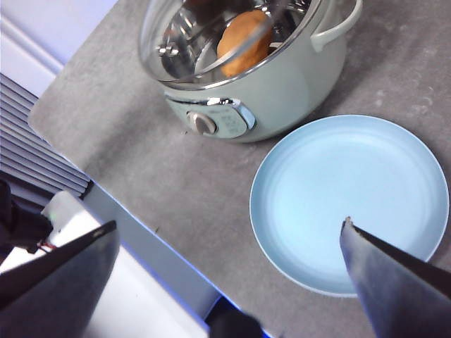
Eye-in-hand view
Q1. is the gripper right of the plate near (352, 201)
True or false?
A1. false

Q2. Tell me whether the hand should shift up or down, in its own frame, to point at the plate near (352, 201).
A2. down

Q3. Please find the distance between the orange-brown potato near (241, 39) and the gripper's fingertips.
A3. 317 mm

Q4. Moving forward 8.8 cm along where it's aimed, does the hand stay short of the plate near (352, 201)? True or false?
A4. true

